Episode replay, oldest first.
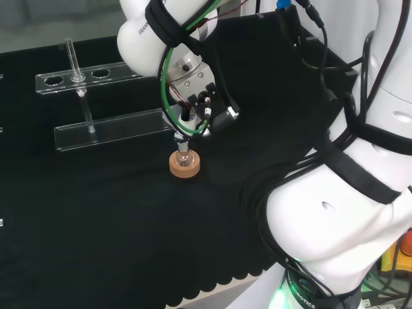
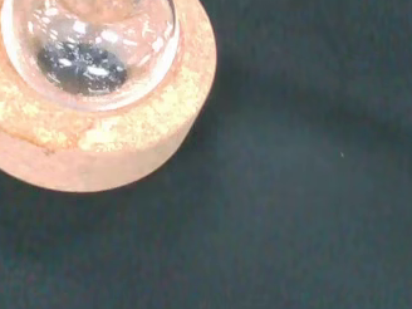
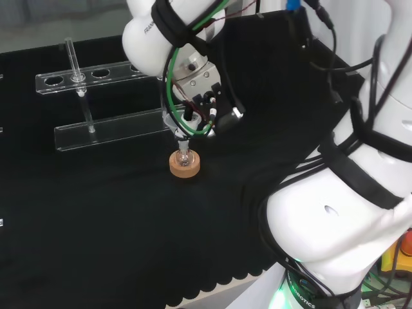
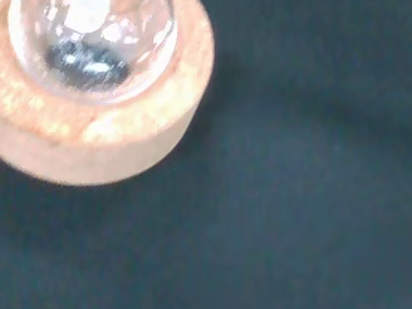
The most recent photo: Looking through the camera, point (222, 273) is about 25 cm away.
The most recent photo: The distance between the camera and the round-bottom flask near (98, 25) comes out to 23 cm.
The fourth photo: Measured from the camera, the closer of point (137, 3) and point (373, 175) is point (137, 3).
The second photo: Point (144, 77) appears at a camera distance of 23 cm.
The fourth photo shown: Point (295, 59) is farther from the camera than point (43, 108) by 7 cm.
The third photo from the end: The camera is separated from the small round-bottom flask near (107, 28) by 22 cm.
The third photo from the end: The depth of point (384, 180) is 28 cm.
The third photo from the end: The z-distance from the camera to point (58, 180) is 23 cm.
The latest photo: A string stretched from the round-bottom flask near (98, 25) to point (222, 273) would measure 9 cm.
